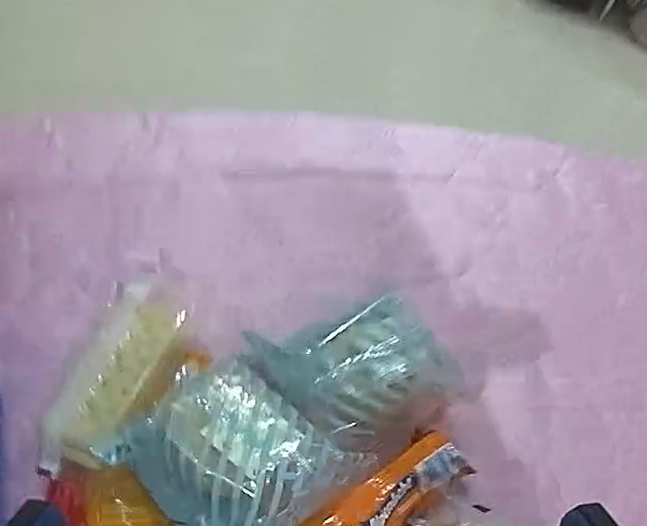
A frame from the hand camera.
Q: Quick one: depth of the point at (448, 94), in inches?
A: 42.2 in
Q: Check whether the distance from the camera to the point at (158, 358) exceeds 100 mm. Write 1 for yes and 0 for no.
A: 1
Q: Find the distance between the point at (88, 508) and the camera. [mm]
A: 194 mm
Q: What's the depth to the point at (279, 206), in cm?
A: 28.5 cm
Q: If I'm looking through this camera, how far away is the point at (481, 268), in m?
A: 0.288 m
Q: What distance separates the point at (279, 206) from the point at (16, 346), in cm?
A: 14.2 cm
